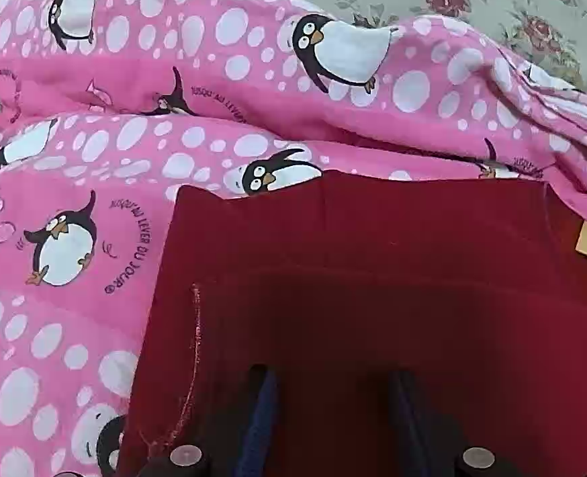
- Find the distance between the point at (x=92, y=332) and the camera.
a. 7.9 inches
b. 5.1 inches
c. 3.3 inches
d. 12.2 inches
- b. 5.1 inches
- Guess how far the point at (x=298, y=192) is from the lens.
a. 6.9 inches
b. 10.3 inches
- a. 6.9 inches
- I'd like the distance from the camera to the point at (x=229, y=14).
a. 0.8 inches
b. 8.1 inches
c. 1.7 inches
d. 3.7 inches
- b. 8.1 inches
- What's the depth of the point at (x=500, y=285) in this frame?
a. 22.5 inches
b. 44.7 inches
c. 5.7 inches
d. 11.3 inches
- c. 5.7 inches
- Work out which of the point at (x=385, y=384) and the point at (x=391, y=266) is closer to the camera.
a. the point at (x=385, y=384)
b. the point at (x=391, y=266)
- a. the point at (x=385, y=384)
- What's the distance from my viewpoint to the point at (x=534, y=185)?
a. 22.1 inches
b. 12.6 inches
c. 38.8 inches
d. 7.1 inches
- d. 7.1 inches
